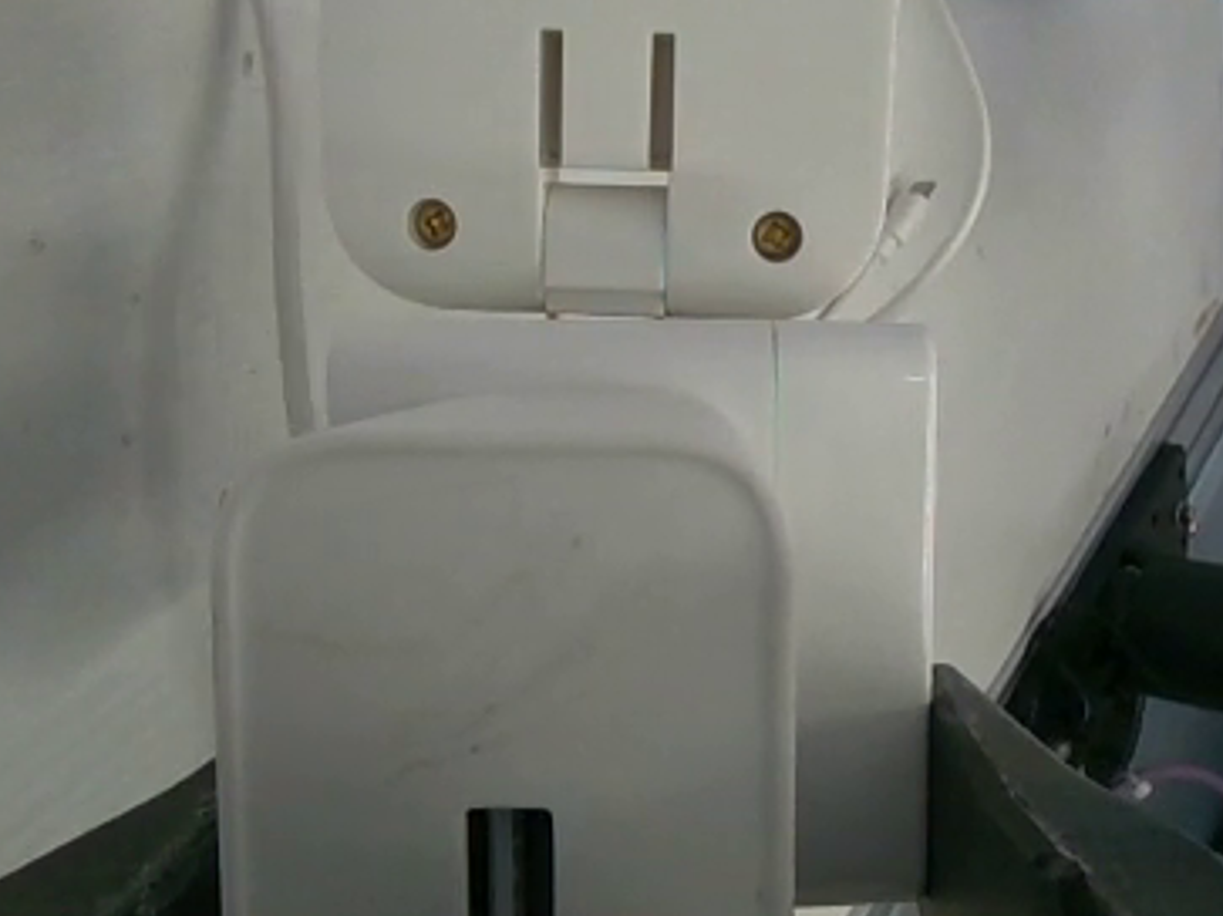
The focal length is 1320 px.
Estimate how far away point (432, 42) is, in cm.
14.2
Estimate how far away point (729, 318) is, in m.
0.145
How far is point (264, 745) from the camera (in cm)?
8.3
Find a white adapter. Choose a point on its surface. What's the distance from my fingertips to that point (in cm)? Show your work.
Where the fingertips would meet: pixel (649, 683), depth ≈ 14.8 cm
White adapter: pixel (608, 52), depth ≈ 14.2 cm
Forward = object depth - fingertip depth = 14.2 - 14.8 = -0.6 cm
Right of the fingertips ≈ -0.4 cm
Down from the fingertips ≈ -6.9 cm
Total distance = √(forward² + right² + down²) = √((-0.6)² + (-0.4)² + (-6.9)²) = 6.9 cm
